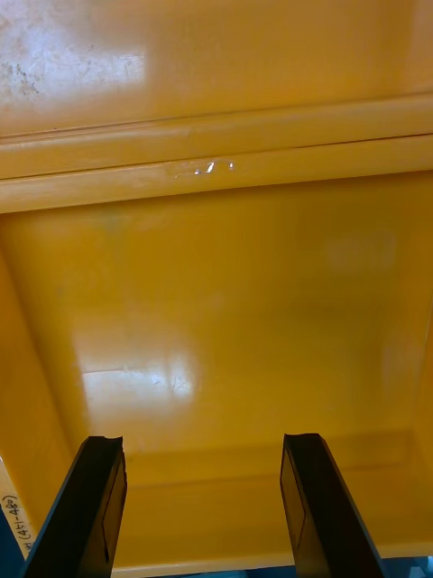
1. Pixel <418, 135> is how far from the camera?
15.5 cm
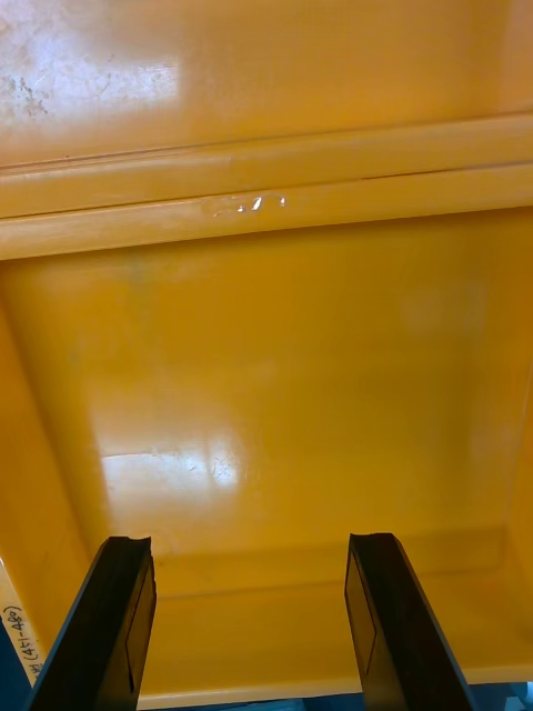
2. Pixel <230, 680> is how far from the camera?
28.4 cm
